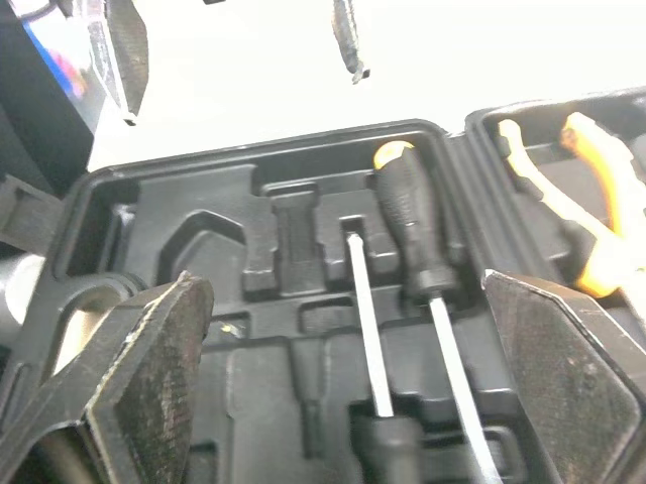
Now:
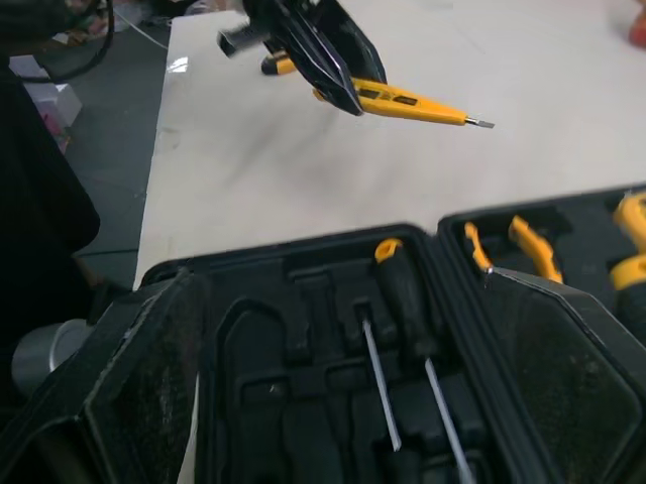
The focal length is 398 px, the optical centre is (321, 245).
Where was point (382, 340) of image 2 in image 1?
[376, 269]
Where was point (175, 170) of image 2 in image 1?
hidden
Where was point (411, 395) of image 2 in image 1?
[410, 343]
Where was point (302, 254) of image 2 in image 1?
[279, 159]
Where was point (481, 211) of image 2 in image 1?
[527, 101]
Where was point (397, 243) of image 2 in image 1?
[405, 144]
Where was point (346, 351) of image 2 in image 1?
[326, 282]
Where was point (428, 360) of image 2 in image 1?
[439, 297]
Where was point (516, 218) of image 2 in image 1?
[575, 114]
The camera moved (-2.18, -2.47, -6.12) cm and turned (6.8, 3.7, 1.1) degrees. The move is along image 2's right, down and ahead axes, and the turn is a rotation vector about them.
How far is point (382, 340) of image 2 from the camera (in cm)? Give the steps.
Match in image 1: (376, 269)
Lens distortion: small
Without the rotation = (376, 269) rotated by (-6.8, -3.7, -1.1) degrees = (351, 316)
Parallax in x = 351 - 382 = -31 px
Pixels from centre = 351 - 321 = 30 px
Depth = (focal length * move right - pixels from centre * move ahead) / parallax = (398 * (-2.18) - 30 * (-6.12)) / (-31) = (-867.64 - (-183.6)) / (-31) = -684.04 / (-31) = 22.1 cm
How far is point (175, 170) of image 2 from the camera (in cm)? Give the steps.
Match in image 1: hidden, so can't triangulate
Estimated depth ~ 35.7 cm
